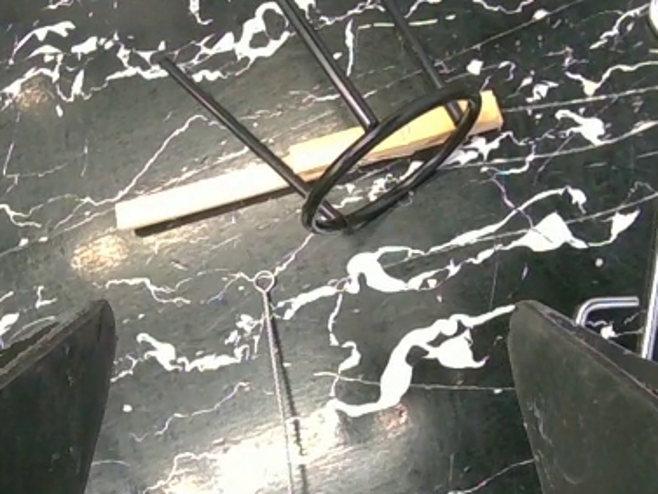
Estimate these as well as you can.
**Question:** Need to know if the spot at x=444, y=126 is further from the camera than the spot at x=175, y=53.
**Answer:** nope

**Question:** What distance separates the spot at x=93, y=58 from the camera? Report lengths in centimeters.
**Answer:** 34.0

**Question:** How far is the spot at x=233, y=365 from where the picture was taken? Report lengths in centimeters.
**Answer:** 30.3

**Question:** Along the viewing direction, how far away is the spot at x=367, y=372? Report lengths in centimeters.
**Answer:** 29.1

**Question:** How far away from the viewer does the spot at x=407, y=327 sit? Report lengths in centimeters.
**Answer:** 29.0

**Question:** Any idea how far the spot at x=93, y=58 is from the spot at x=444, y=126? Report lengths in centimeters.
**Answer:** 18.2

